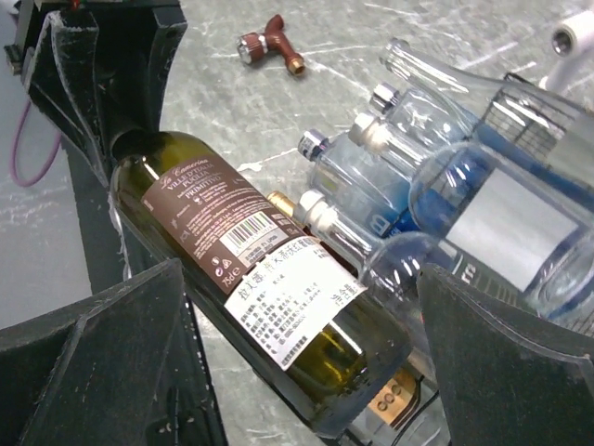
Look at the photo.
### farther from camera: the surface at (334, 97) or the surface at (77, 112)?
surface at (334, 97)

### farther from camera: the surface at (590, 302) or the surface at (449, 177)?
surface at (449, 177)

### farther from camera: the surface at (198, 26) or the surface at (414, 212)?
surface at (198, 26)

